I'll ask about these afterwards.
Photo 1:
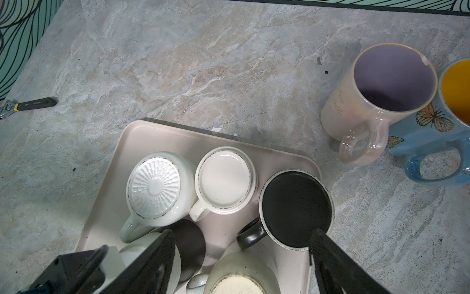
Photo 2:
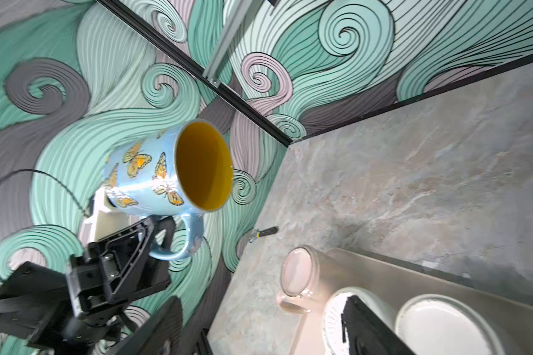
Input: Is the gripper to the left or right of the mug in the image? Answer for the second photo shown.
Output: right
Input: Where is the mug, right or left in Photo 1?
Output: right
